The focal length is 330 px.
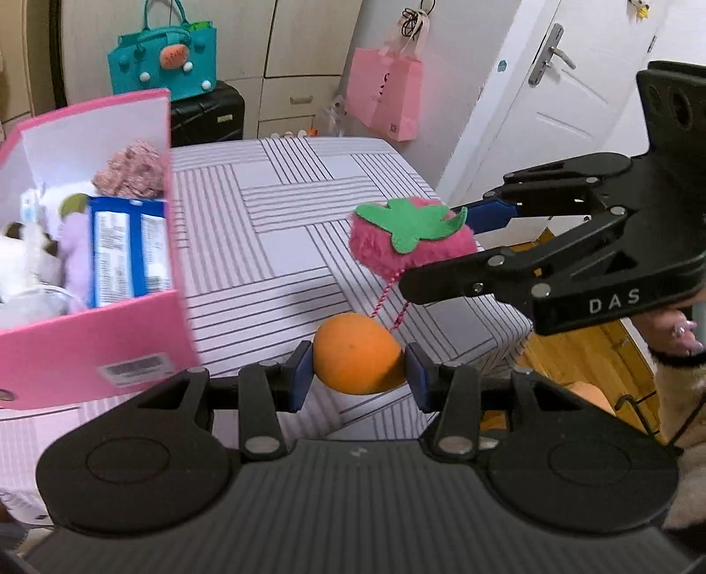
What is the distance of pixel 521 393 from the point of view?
0.08m

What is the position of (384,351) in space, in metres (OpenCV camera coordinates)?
(0.012, 0.034, 0.140)

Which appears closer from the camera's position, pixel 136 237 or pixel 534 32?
pixel 136 237

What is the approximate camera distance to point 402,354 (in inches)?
5.77

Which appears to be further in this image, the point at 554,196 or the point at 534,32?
the point at 534,32

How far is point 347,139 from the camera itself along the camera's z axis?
514mm

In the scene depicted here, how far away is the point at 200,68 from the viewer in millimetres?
692

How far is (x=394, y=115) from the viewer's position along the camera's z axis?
0.93 meters

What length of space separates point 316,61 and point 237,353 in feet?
3.98

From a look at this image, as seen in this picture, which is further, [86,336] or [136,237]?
[136,237]

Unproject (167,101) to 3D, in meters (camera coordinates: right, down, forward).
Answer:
(-0.208, -0.188, 0.284)

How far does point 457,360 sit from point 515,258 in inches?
7.47

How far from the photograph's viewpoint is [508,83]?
2.410 feet

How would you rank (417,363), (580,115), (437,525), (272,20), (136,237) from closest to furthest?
(437,525), (417,363), (136,237), (272,20), (580,115)

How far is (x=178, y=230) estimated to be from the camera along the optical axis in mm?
302

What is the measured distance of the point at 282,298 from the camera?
285 mm

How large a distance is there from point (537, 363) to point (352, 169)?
1.15 metres

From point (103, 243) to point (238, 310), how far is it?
0.13 m

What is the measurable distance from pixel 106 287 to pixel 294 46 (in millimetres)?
1140

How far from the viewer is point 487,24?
2.071 feet

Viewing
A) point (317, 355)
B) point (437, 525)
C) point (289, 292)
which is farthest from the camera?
point (289, 292)

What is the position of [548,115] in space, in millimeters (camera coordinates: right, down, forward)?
(656, -537, 892)

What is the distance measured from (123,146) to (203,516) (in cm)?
40.7
